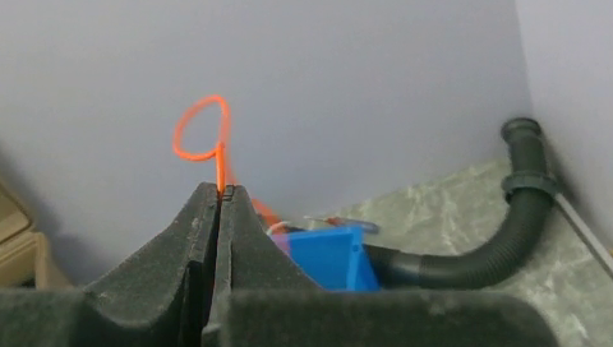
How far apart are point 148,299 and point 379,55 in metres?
0.722

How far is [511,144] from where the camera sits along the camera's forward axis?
0.838m

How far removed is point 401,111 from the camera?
0.823 m

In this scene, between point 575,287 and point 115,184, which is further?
point 115,184

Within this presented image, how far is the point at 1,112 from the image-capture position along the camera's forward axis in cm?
74.3

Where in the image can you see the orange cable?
(204, 128)

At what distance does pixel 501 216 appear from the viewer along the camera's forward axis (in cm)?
80.4

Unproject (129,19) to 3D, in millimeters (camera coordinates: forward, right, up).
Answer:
(685, -230, 200)

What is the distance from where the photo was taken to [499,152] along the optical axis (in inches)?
35.01

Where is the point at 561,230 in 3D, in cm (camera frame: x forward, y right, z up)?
(75.9, 32.2, -7.0)

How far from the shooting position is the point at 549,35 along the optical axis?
26.38 inches

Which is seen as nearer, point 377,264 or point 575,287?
point 575,287

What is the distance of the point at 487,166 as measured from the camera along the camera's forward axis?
34.71 inches

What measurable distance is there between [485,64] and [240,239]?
0.754 m

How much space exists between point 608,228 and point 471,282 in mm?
186

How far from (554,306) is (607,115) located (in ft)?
0.746

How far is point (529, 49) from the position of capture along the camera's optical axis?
0.759 metres

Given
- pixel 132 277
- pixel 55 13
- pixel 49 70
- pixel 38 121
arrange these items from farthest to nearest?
pixel 38 121, pixel 49 70, pixel 55 13, pixel 132 277
